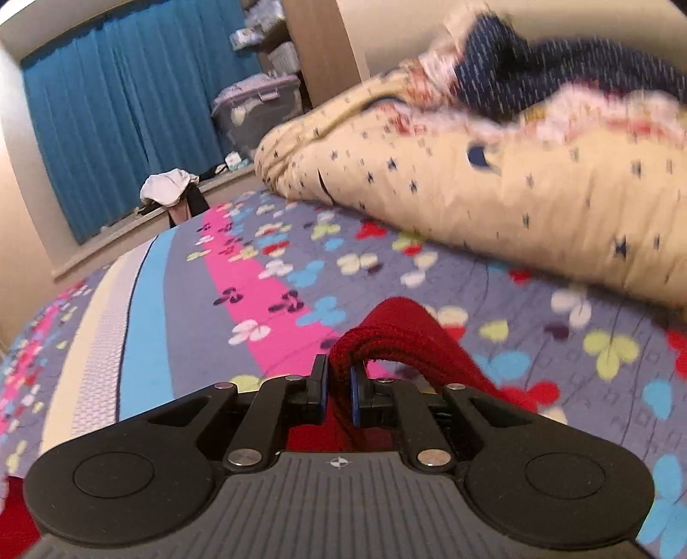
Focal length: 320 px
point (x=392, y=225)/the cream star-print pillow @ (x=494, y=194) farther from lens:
point (x=392, y=225)
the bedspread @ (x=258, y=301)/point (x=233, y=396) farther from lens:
the bedspread @ (x=258, y=301)
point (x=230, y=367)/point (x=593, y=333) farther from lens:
point (x=230, y=367)
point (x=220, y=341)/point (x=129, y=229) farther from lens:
point (x=129, y=229)
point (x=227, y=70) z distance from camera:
196.3 centimetres
